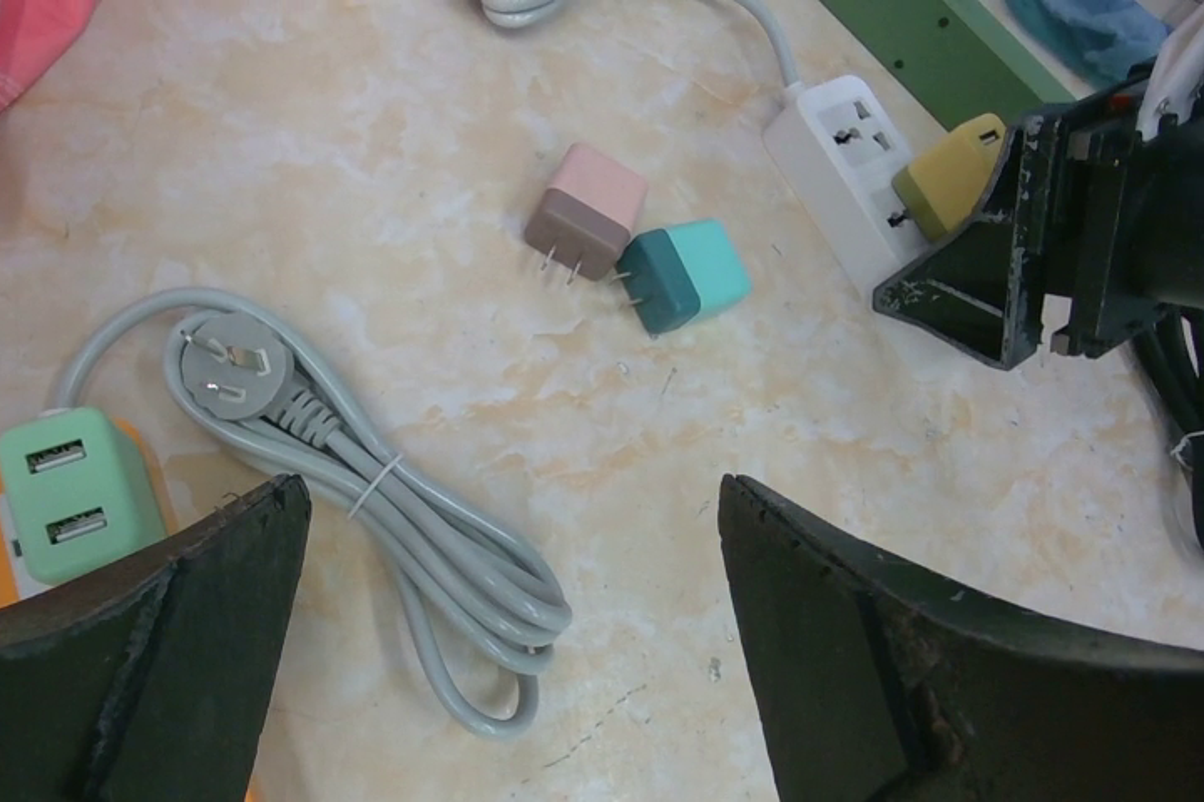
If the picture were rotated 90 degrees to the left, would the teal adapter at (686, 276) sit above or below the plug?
Below.
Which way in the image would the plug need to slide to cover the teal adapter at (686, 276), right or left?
Left.
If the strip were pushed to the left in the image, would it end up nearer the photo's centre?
Yes.
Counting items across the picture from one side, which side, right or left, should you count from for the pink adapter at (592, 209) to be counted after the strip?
Right.
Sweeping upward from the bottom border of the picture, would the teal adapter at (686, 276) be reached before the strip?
Yes.
